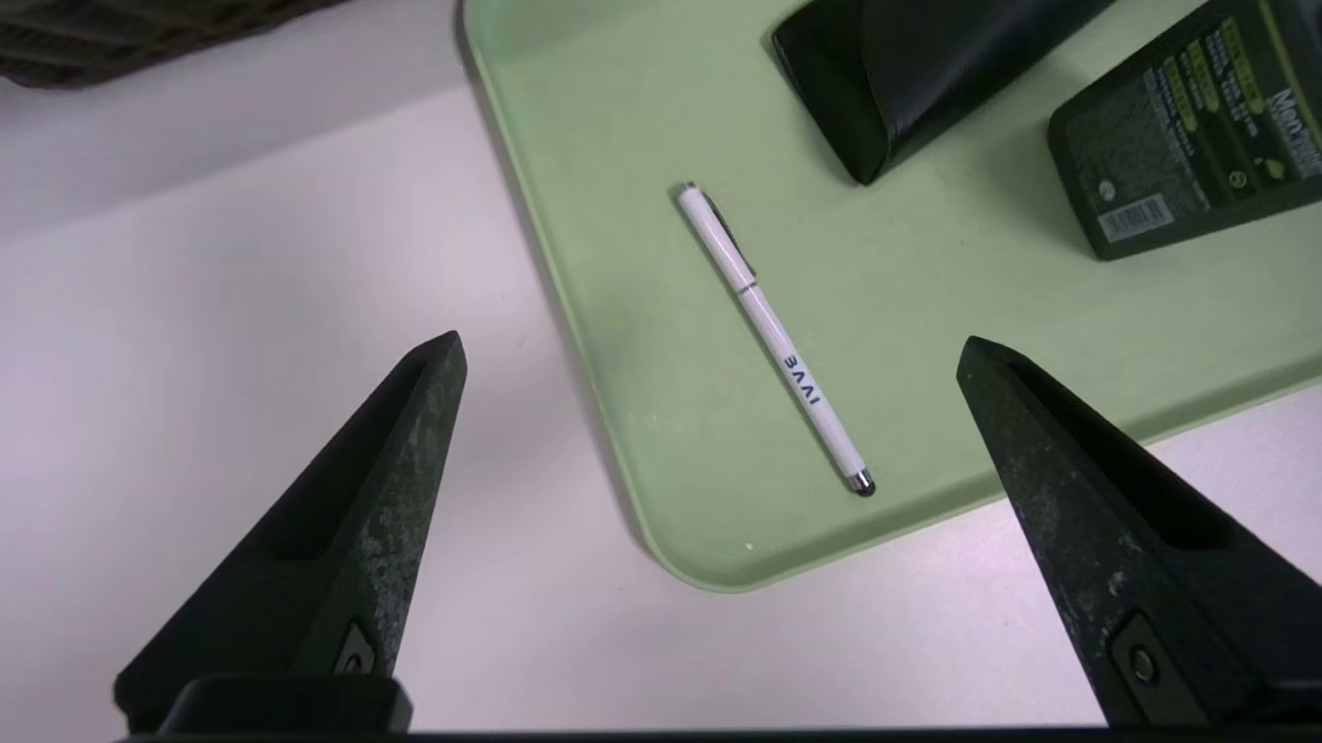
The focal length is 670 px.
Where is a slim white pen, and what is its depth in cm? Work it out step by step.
Position in the image: (773, 334)
Edges: (684, 186), (871, 495)
Apparent span = √((871 - 684)² + (495 - 186)²) = 361 px
Actual span ≈ 13.8 cm
Distance = focal length · actual span / apparent span = 670 · 13.8 / 361 = 25.6 cm
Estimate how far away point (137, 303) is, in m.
0.265
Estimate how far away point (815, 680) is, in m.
0.259
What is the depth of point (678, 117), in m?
0.266
